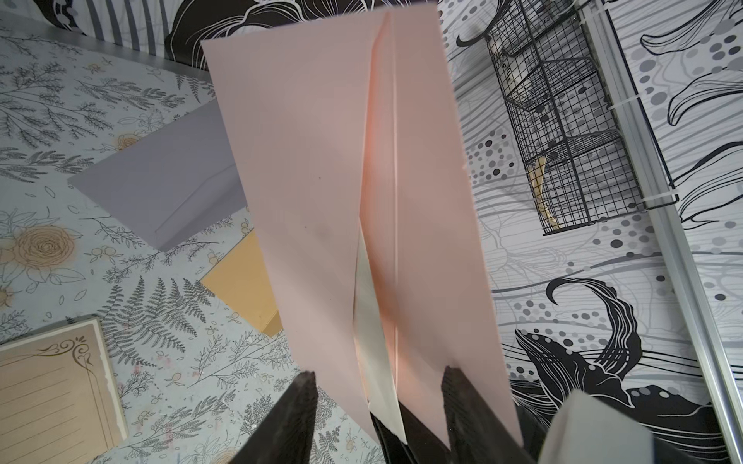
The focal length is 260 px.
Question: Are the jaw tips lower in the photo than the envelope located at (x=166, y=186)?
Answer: Yes

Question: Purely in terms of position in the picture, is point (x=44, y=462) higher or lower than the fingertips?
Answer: Lower

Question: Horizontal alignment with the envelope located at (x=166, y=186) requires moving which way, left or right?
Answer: Left

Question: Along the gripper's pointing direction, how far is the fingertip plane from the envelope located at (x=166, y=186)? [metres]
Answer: 0.282 m

